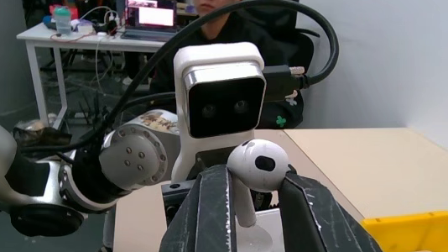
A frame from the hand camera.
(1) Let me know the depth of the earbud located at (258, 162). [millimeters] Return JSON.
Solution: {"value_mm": 97}
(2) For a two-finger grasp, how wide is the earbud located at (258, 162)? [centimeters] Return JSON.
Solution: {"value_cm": 2}
